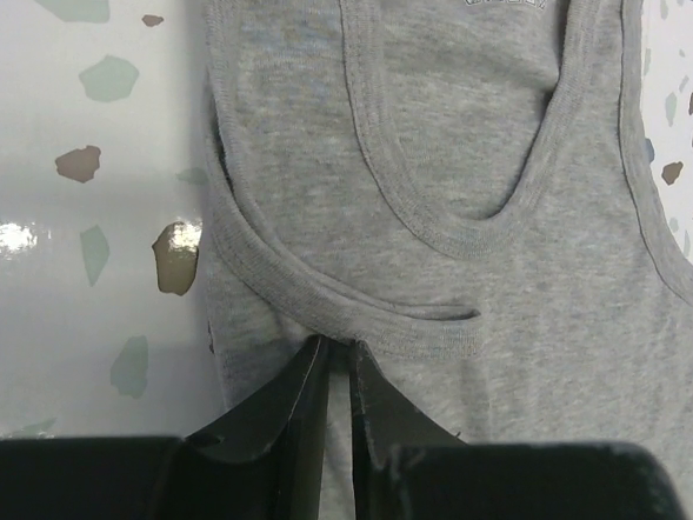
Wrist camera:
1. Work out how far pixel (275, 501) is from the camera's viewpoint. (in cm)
roughly 6.5cm
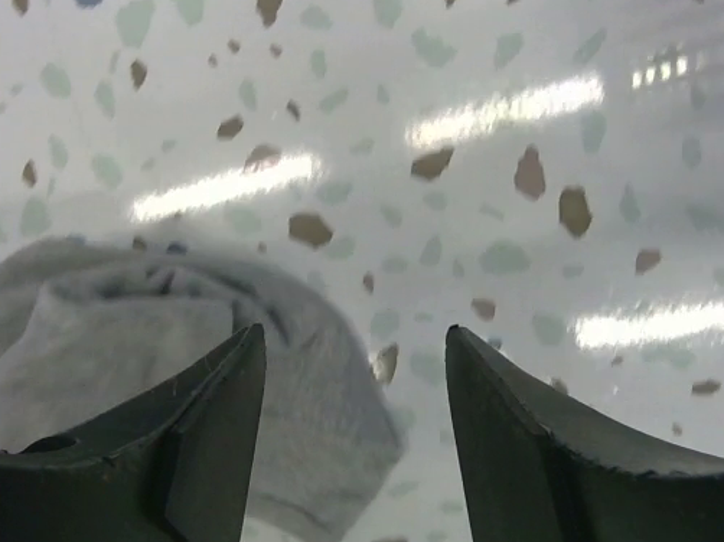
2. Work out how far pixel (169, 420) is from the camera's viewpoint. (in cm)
roughly 8.4cm
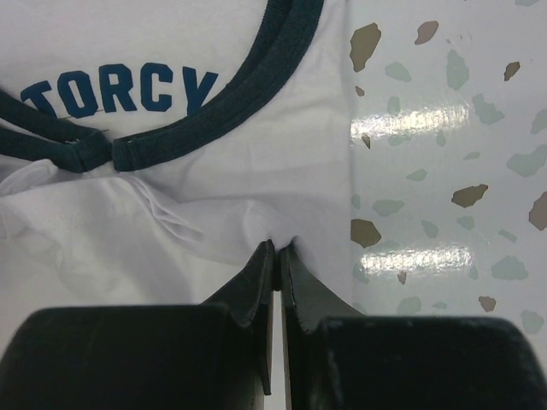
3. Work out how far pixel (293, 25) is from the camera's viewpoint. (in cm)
roughly 16.7cm
